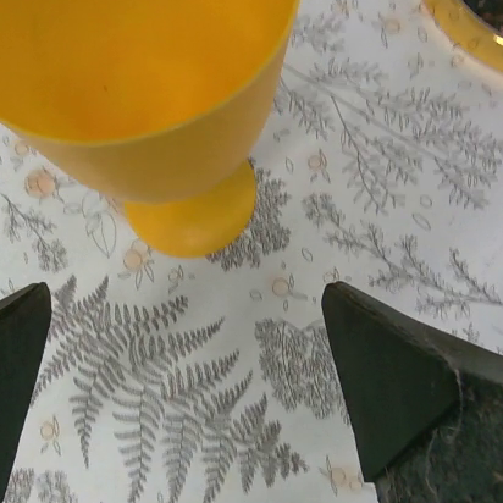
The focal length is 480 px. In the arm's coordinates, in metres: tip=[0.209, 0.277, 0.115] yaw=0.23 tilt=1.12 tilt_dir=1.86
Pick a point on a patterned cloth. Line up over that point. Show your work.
Patterned cloth: pixel (418, 172)
Going straight down, the gripper lands at: (212, 318)
Error right in the picture ≈ 0.113 m
Error up in the picture ≈ 0.077 m
Picture right, in the arm's axes = (cos(yaw), sin(yaw)) = (cos(0.23), sin(0.23)) = (0.974, 0.228)
Picture up, in the arm's axes = (-sin(yaw), cos(yaw)) = (-0.228, 0.974)
Move = error right × picture right + error up × picture up = 0.113 × (0.974, 0.228) + 0.077 × (-0.228, 0.974) = (0.093, 0.101) m
Target = tip + move = (0.209, 0.277) + (0.093, 0.101) = (0.302, 0.378) m
Distance to move = √(0.093² + 0.101²) = 0.137 m
Lined up to begin with (within 0.02 m)? 0.137 ≥ 0.02, so no
